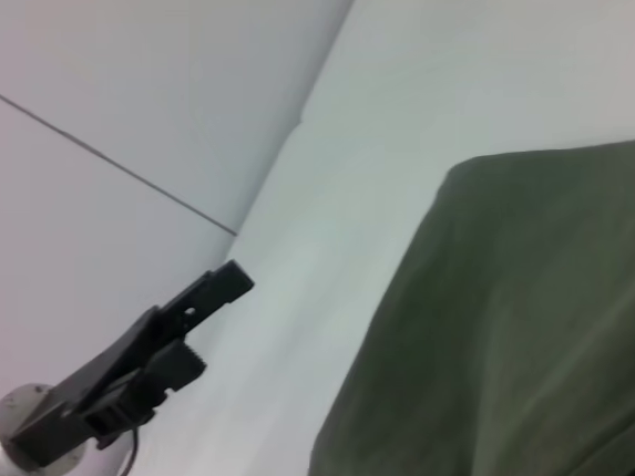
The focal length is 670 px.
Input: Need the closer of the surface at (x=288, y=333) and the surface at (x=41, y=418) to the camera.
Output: The surface at (x=41, y=418)
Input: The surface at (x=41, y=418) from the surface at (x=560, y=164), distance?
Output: Approximately 32.7cm
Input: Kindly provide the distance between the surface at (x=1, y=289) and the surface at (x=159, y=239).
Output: Approximately 17.6cm
